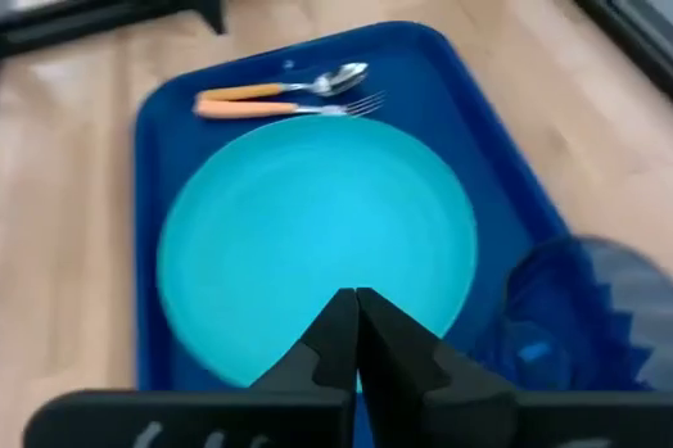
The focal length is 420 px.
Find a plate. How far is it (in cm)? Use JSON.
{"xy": [320, 209], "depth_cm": 37.1}
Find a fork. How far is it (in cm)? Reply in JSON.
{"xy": [215, 109], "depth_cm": 45.3}
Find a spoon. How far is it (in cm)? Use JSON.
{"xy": [338, 81], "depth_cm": 43.9}
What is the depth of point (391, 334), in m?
0.076
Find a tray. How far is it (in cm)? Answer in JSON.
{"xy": [437, 108], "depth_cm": 42.6}
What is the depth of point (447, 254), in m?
0.316
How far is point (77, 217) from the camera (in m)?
0.423
